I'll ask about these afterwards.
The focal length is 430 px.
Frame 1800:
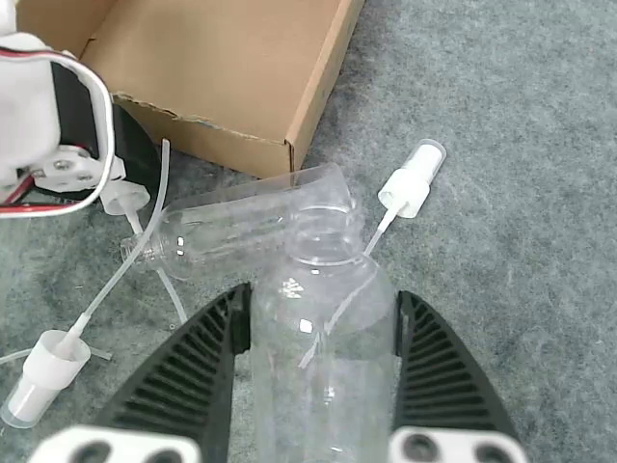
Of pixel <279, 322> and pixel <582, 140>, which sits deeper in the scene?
pixel <582, 140>

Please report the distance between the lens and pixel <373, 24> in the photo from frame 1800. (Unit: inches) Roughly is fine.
12 inches

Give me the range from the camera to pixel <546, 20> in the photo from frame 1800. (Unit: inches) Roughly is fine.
12 inches

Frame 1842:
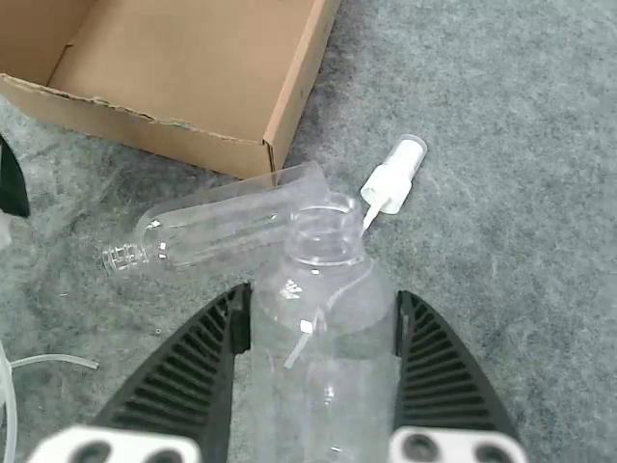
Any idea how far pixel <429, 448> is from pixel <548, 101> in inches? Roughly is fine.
11 inches

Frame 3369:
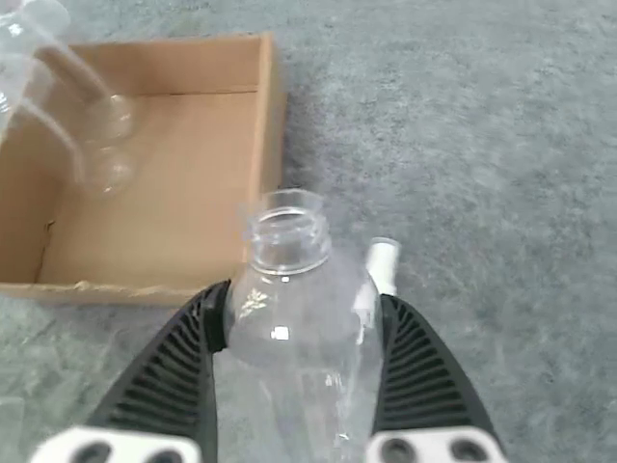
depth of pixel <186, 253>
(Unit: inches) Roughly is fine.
11 inches

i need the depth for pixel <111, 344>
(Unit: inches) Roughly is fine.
10 inches

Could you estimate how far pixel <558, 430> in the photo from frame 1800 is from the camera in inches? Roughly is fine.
9 inches

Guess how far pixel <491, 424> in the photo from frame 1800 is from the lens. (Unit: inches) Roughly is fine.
3 inches

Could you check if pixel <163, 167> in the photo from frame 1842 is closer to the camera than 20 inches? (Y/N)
Y

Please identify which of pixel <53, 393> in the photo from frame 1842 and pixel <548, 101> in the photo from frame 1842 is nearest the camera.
pixel <53, 393> in the photo from frame 1842

